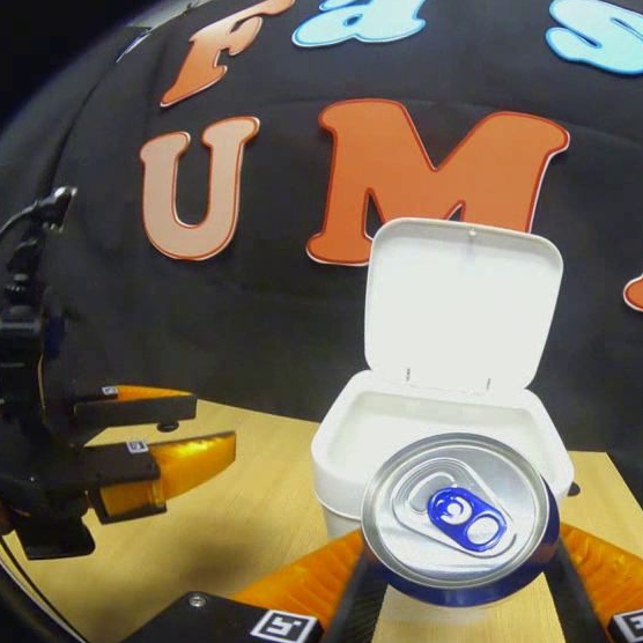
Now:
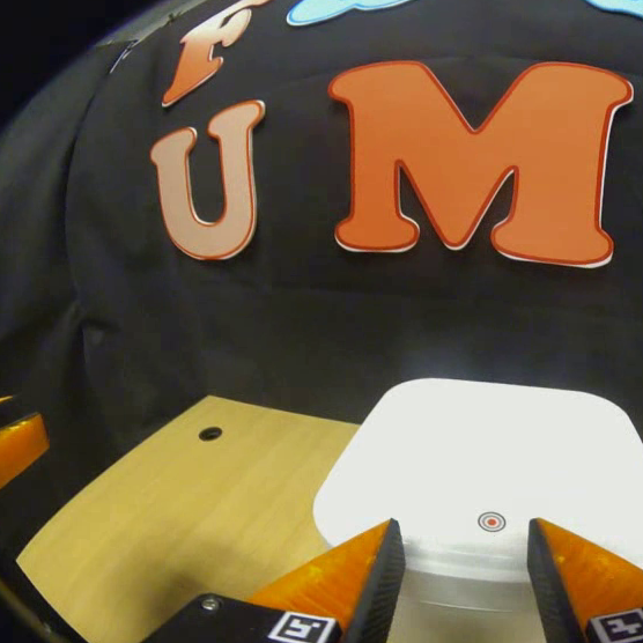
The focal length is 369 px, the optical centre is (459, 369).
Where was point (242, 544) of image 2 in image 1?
[224, 534]
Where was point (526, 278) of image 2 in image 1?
hidden
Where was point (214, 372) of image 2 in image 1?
[175, 366]
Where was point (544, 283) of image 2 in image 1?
hidden
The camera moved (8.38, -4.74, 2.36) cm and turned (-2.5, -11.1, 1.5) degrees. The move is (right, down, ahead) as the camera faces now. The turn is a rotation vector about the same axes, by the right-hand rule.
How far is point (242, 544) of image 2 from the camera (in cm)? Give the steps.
In image 1: (224, 534)
Lens distortion: too large to triangulate
Depth ~ 39.9 cm
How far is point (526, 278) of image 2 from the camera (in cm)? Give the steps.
In image 1: hidden, so can't triangulate
Depth ~ 45.0 cm
